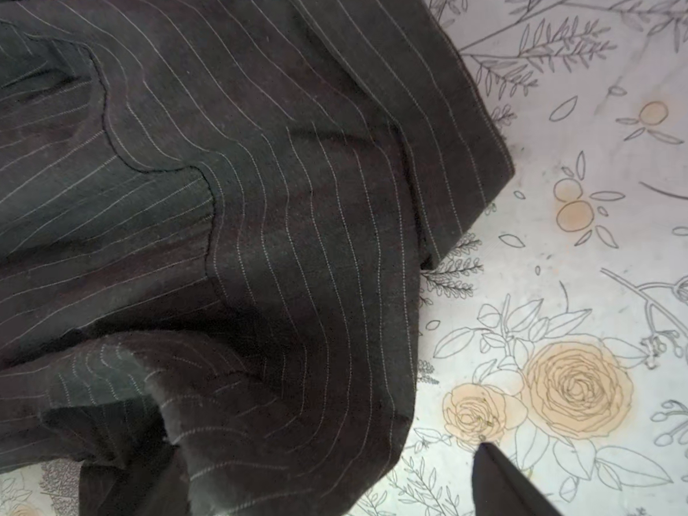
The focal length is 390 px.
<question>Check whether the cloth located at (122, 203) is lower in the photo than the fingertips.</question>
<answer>no</answer>
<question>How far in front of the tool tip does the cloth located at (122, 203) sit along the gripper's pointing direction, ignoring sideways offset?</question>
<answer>13.7cm</answer>
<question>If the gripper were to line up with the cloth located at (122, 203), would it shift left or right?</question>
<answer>left</answer>
